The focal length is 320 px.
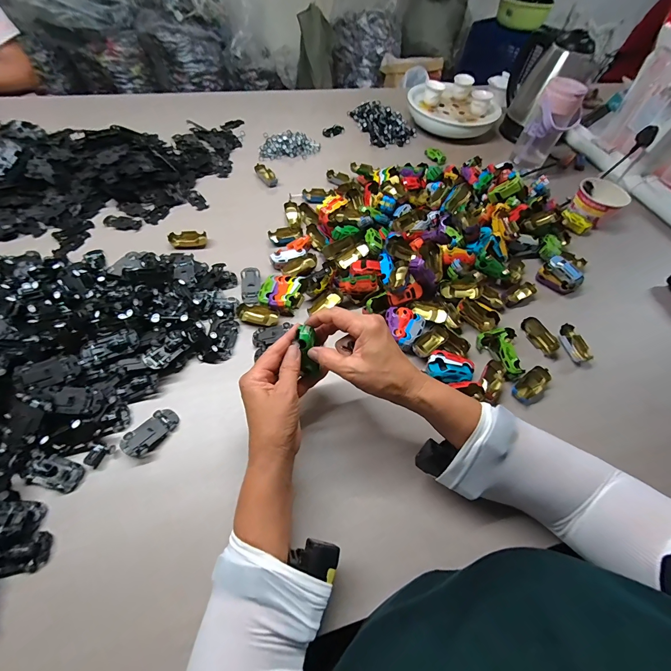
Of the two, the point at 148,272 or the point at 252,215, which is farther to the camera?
the point at 252,215

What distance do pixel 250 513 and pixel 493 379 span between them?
0.36 metres

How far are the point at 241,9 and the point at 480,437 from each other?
2371 mm

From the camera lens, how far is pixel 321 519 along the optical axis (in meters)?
0.35

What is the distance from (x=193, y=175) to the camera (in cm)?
68.6

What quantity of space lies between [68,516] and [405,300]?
0.50m

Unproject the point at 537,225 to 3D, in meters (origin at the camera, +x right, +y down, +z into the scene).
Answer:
(0.401, -0.218, 0.641)

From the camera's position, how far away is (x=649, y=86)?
0.73 metres

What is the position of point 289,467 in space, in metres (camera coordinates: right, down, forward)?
(-0.047, 0.133, 0.326)

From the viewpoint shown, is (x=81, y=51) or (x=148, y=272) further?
(x=81, y=51)

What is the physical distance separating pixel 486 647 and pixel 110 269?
623 millimetres

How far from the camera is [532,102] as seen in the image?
78.7 centimetres

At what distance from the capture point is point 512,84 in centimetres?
89.1

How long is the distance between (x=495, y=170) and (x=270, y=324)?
0.58 m

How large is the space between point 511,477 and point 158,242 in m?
0.63

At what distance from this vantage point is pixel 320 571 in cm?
29.0

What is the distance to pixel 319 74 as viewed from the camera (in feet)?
5.60

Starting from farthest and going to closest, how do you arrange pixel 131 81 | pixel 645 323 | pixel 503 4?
1. pixel 131 81
2. pixel 503 4
3. pixel 645 323

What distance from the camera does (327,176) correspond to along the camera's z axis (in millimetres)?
722

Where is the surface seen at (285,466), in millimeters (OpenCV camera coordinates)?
(-49, 128, 317)

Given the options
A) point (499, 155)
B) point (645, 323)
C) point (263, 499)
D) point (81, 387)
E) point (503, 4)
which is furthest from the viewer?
point (503, 4)

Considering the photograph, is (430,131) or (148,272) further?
(430,131)

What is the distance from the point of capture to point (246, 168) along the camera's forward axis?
72.5 cm
